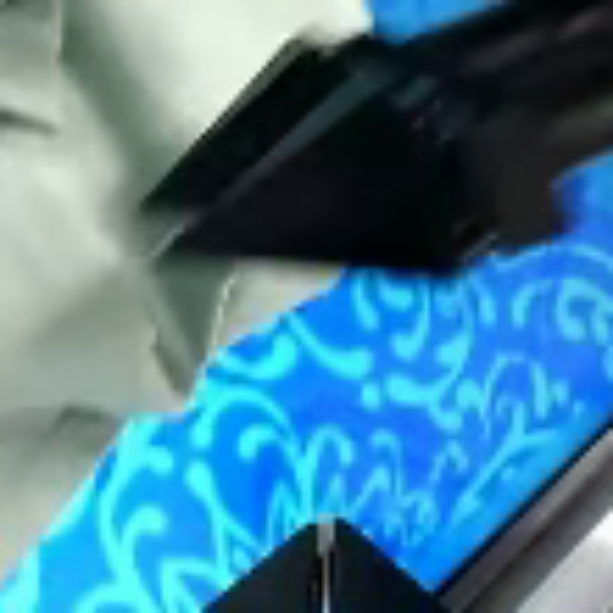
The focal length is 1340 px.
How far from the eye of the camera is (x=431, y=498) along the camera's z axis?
0.644 meters

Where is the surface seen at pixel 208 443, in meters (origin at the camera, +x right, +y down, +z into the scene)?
(-0.041, 0.058, 0.564)

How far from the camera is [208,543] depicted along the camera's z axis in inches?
21.93

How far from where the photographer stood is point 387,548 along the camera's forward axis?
0.622 metres

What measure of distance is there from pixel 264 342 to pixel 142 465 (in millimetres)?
84

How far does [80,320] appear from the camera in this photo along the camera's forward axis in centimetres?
43.7

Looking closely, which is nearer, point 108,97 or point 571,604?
point 108,97

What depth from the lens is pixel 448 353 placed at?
26.14 inches

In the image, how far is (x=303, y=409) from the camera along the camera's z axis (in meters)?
0.600

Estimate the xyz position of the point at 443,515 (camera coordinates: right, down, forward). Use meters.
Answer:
(0.066, 0.102, 0.647)

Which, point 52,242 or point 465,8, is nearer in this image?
point 52,242

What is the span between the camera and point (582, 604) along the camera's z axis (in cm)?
66.8

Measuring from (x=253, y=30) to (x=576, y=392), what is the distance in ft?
0.997

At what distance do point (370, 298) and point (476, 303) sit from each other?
73 mm

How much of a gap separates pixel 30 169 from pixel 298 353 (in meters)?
0.204

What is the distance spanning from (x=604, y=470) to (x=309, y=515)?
204mm

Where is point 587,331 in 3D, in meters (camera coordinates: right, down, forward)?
(0.155, 0.014, 0.735)

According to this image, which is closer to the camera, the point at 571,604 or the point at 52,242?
the point at 52,242

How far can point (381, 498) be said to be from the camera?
622mm

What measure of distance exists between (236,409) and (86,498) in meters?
0.083

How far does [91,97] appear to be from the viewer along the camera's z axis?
47.6cm
